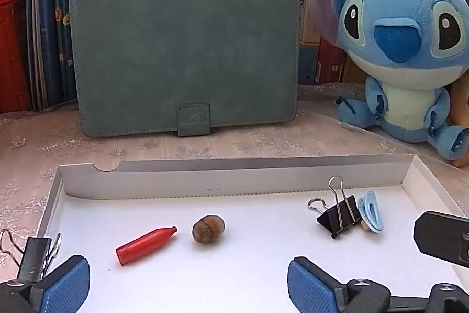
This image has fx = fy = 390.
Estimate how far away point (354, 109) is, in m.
0.393
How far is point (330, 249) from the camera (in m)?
0.264
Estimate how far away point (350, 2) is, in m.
0.347
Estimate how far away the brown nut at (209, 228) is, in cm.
26.4
